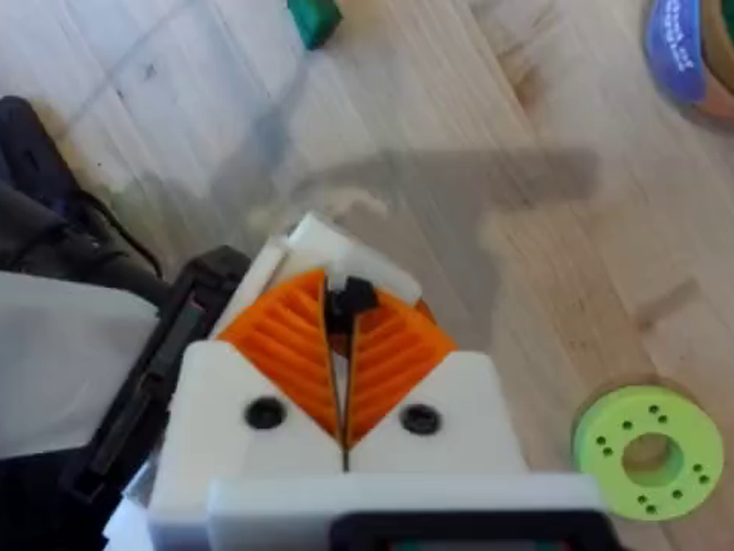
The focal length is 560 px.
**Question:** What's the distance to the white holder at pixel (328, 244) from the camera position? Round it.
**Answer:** It's about 21cm away.

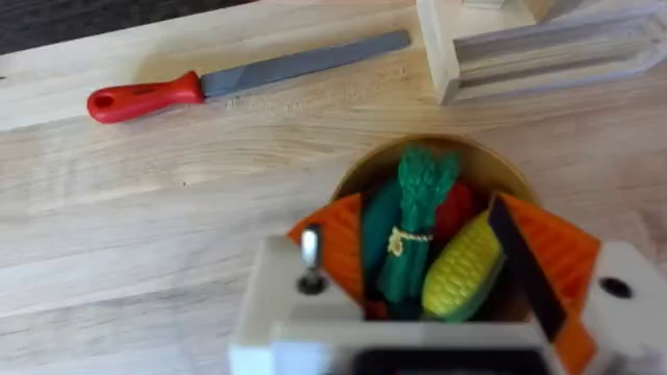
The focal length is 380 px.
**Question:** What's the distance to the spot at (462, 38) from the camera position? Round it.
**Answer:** It's about 30cm away.

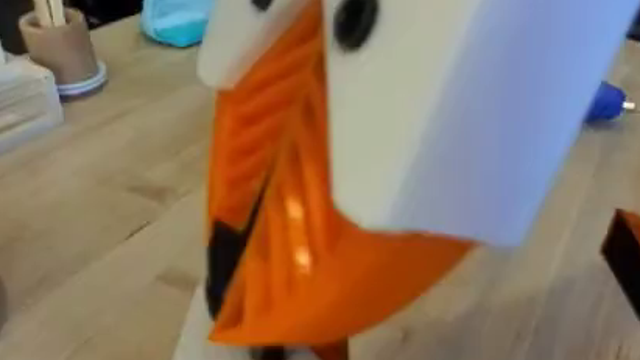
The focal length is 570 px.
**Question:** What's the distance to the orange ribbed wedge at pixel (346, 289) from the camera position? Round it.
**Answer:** It's about 11cm away.

